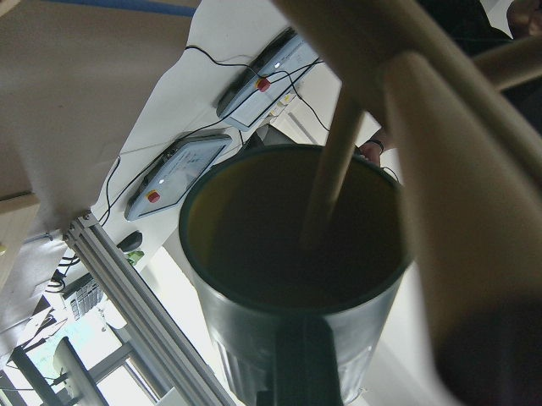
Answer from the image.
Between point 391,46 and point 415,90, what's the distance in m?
0.021 m
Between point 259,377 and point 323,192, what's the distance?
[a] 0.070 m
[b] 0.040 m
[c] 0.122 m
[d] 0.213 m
[a] 0.070 m
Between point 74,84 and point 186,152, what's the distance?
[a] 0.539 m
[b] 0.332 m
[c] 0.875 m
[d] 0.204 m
[a] 0.539 m
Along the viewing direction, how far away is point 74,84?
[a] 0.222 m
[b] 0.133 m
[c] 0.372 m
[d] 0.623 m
[c] 0.372 m
